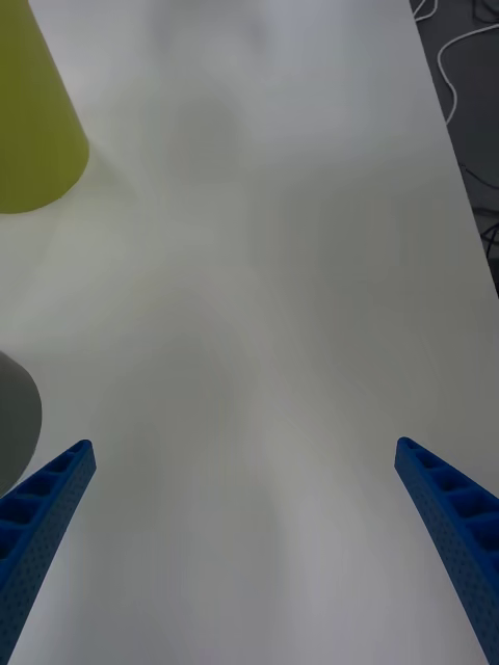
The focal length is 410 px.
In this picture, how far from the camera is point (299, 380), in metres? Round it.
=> 0.37 m.
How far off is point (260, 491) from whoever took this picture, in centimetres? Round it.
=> 34 cm.
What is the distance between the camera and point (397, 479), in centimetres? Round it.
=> 33 cm.
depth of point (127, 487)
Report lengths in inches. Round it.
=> 14 in.
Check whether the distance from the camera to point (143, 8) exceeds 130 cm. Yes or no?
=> No.
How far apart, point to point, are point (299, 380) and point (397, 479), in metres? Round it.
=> 0.11 m.
